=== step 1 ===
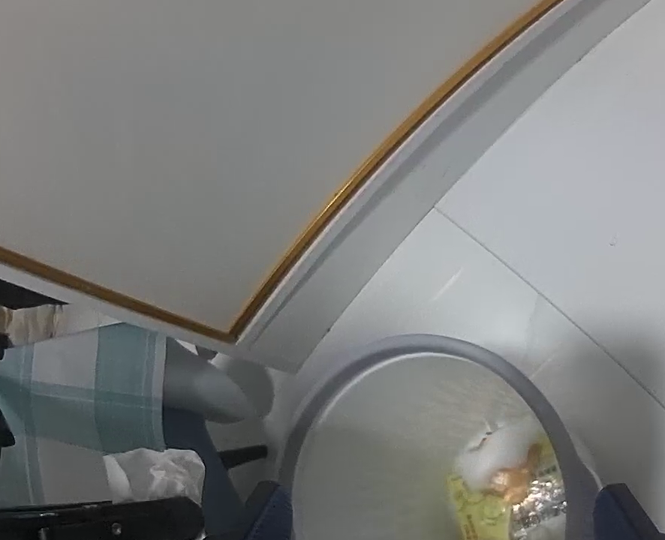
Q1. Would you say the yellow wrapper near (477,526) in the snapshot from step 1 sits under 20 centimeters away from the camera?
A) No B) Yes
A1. A)

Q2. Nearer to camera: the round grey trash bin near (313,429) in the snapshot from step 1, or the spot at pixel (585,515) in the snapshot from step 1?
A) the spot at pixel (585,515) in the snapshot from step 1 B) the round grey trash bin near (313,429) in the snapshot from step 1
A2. A)

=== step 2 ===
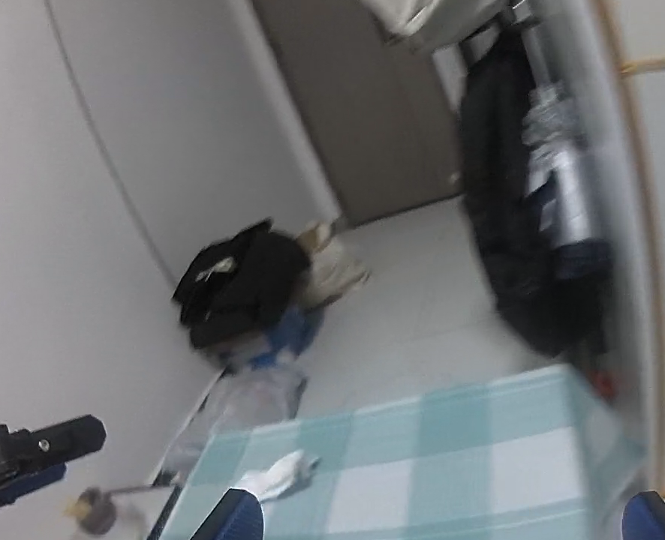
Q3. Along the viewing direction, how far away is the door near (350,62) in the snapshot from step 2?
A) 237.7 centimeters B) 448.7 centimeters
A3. A)

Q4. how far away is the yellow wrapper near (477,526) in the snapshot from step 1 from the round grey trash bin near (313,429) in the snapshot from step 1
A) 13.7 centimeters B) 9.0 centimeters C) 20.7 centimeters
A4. C)

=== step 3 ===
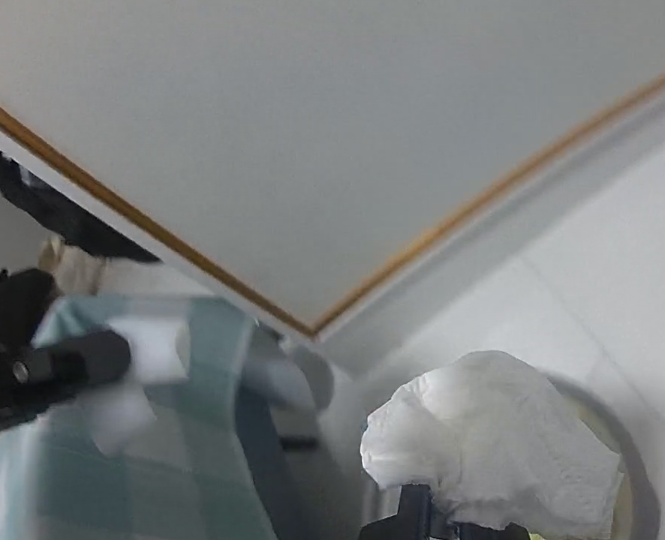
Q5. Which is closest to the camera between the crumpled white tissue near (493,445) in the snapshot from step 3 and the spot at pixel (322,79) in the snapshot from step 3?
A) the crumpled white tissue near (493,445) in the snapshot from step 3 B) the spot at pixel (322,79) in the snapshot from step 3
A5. A)

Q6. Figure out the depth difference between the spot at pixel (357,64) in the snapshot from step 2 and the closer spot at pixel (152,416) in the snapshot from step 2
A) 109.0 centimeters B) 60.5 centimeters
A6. A)

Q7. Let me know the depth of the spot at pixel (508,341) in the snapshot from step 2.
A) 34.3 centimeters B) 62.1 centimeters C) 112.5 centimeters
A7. C)

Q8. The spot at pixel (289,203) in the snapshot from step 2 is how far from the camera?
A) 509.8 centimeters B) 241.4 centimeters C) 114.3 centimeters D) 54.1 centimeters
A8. B)

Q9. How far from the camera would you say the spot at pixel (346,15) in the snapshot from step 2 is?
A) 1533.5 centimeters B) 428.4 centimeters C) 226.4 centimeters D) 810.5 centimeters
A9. C)

